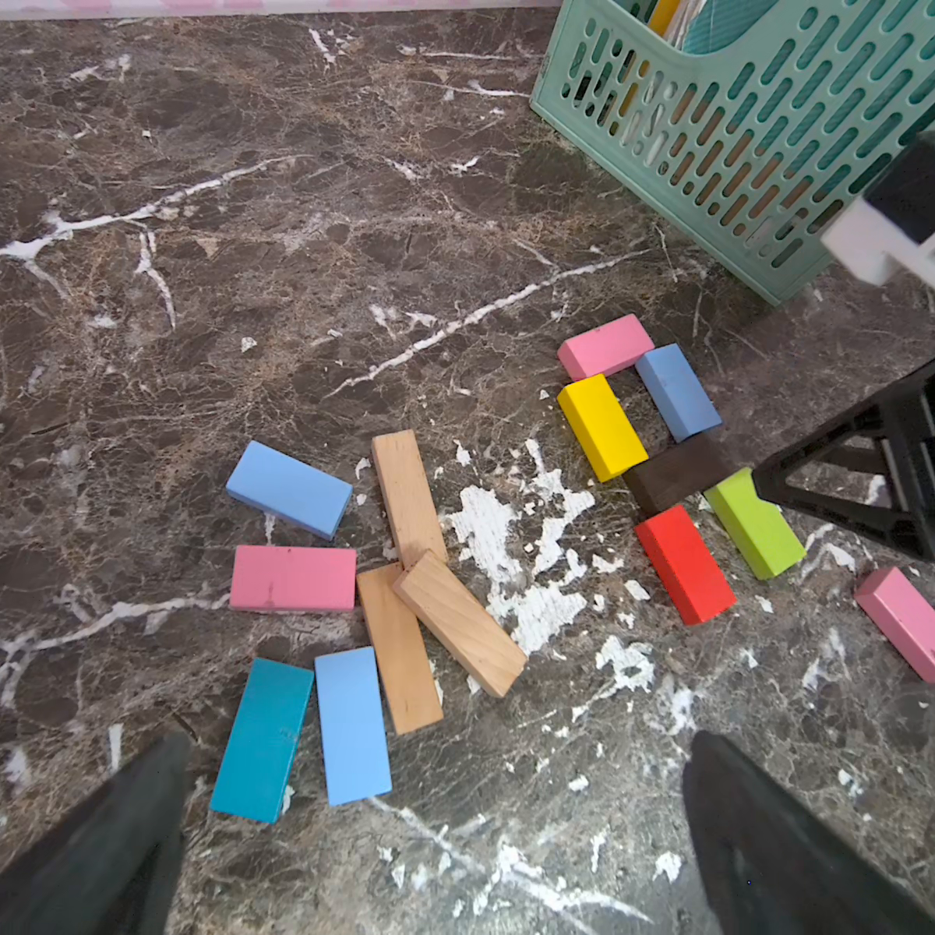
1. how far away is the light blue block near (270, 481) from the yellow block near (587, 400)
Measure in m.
~0.197 m
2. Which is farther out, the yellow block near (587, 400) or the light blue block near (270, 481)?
the yellow block
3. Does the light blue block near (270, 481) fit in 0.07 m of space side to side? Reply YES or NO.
YES
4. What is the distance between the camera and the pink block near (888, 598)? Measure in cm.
~31.9 cm
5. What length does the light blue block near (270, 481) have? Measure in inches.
~2.4 in
